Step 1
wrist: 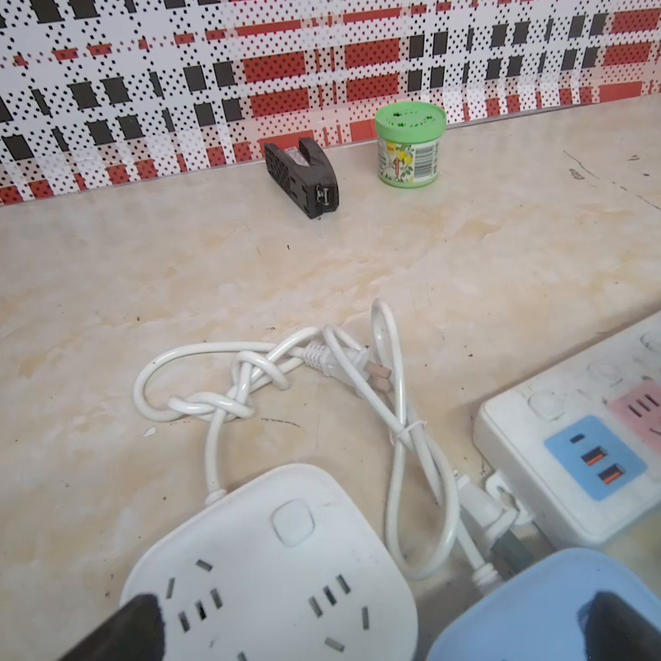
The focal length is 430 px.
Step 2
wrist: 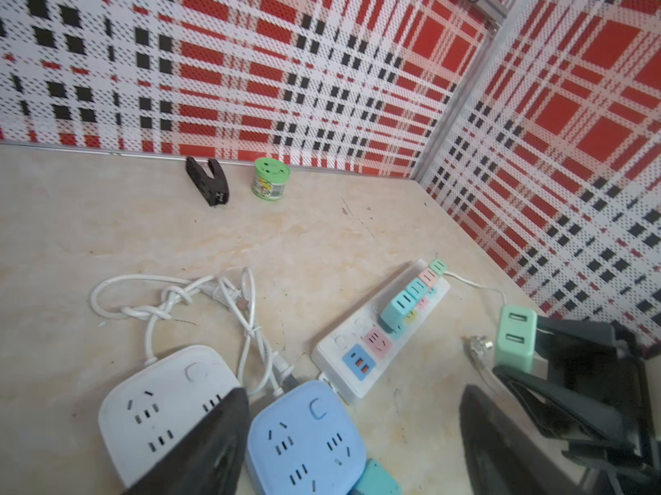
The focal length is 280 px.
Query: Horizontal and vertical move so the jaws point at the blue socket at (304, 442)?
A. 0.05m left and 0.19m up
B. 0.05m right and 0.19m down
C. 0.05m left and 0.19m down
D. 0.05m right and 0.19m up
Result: C. 0.05m left and 0.19m down
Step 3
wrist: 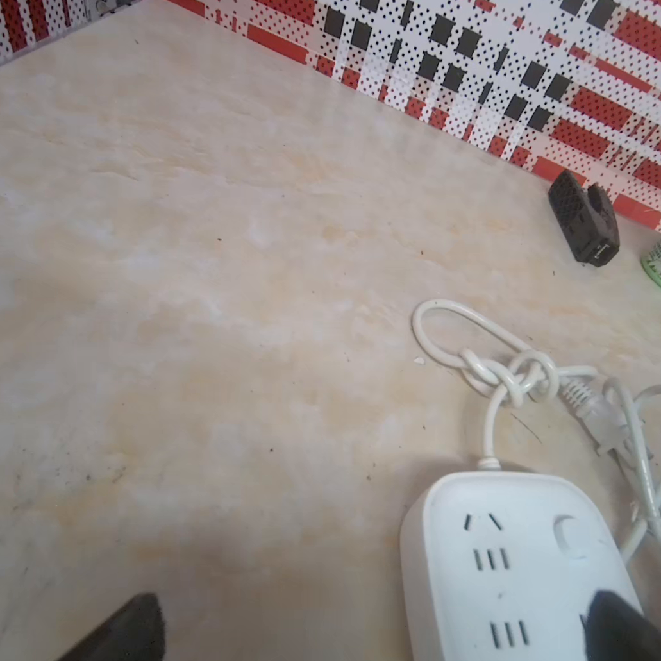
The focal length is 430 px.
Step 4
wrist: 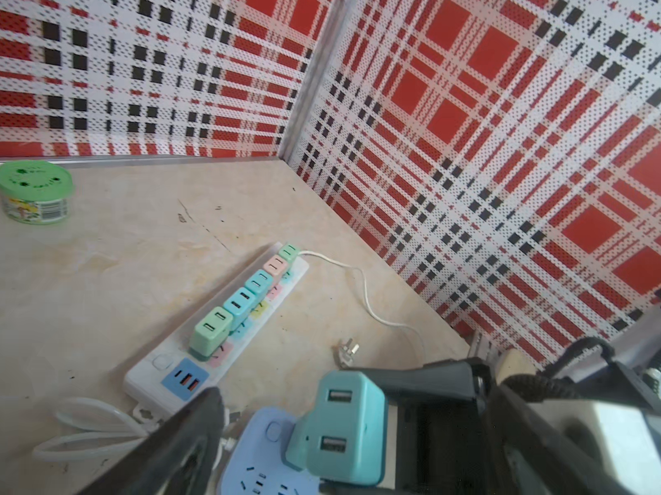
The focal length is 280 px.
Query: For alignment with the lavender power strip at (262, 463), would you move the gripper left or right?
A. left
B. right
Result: A. left
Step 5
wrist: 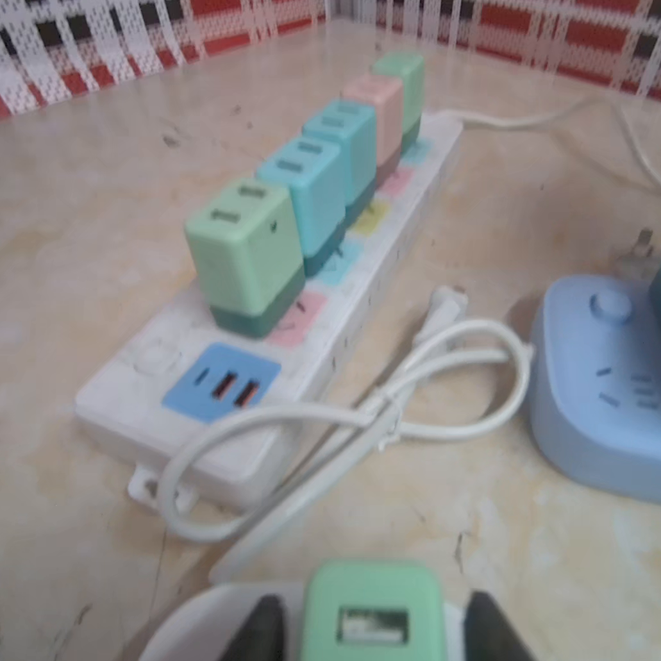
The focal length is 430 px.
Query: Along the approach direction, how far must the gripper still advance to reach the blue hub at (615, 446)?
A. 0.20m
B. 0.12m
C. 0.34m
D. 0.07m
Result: D. 0.07m
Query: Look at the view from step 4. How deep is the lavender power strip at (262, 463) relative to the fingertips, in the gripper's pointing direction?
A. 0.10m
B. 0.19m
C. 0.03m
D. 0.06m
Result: A. 0.10m
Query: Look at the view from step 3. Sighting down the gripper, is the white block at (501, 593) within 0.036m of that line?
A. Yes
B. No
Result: B. No
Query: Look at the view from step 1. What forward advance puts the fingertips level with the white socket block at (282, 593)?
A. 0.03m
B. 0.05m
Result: B. 0.05m
